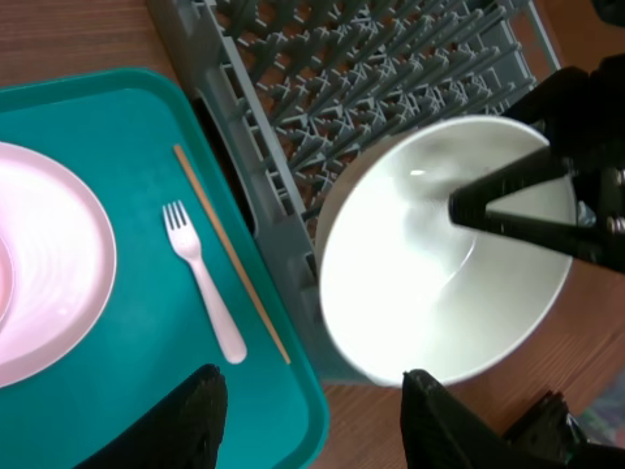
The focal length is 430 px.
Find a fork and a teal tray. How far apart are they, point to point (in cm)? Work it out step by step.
Fork: pixel (185, 241), depth ≈ 39.2 cm
Teal tray: pixel (107, 119), depth ≈ 38.7 cm
Difference in the image plane ≈ 13.3 cm
Depth difference = 39.2 - 38.7 = 0.5 cm
Straight-line distance = sqrt(difference in the image plane^2 + depth difference^2) = sqrt(13.3^2 + 0.5^2) = 13.3 cm
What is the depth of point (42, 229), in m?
0.342
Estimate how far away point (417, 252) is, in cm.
21.8
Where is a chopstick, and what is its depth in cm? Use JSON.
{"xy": [179, 150], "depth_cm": 41.0}
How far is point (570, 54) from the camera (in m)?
0.809
